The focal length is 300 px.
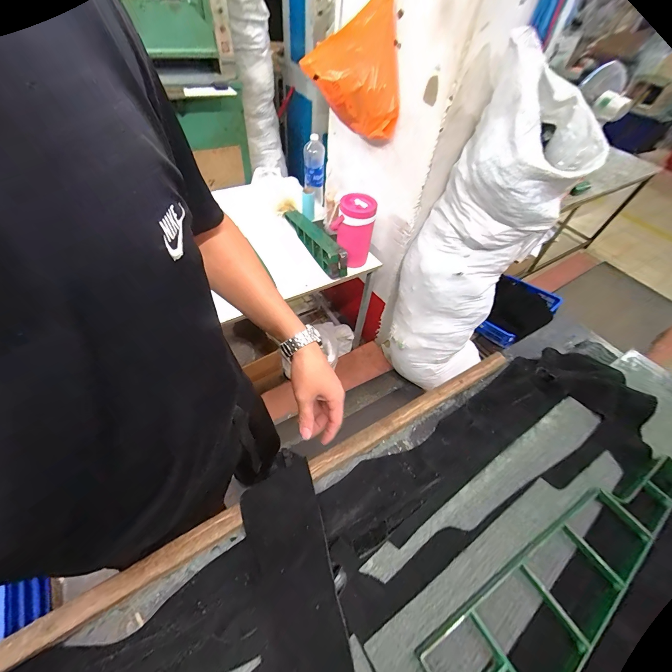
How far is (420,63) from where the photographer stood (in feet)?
3.189

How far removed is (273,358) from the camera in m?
1.561

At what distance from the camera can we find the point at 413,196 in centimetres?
122.5

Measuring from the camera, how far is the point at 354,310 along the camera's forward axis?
1802 mm

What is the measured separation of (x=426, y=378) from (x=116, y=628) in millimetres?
1290

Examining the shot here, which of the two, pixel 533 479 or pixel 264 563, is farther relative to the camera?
pixel 533 479

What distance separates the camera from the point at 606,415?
521 millimetres

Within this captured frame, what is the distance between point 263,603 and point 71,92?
0.493 m

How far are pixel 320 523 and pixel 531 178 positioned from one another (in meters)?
1.011

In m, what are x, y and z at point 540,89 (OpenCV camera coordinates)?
(0.565, -0.680, 0.830)

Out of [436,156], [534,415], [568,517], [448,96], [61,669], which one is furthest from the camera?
[436,156]

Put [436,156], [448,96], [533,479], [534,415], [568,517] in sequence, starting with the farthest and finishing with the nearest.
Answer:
[436,156] > [448,96] > [534,415] > [533,479] > [568,517]

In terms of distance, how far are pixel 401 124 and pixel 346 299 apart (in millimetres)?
930

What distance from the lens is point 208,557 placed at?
396mm

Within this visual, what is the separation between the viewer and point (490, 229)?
3.390ft

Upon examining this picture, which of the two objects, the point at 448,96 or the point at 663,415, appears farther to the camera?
the point at 448,96

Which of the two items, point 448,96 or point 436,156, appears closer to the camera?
point 448,96

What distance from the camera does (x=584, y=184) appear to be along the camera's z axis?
5.609ft

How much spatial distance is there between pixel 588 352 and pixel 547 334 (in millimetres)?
80

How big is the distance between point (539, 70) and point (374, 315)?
3.799ft

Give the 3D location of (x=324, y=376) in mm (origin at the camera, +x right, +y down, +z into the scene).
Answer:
(-17, 59, 438)

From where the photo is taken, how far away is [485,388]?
0.578 m

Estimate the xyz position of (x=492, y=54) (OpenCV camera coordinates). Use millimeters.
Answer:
(474, -854, 911)
